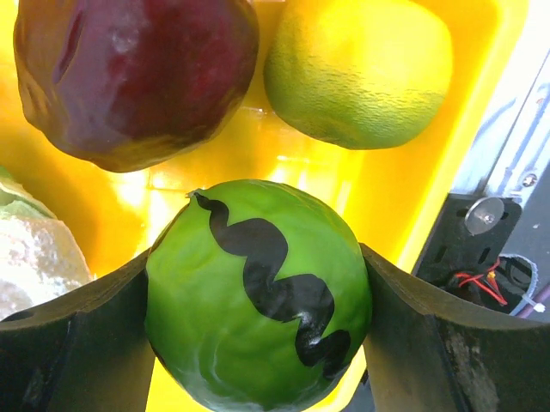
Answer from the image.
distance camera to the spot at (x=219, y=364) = 8.7 centimeters
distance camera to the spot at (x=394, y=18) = 10.6 centimeters
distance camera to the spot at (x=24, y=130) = 15.7 centimeters
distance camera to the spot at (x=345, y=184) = 20.4 centimeters
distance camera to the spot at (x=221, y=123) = 11.9 centimeters
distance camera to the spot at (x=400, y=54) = 10.8 centimeters
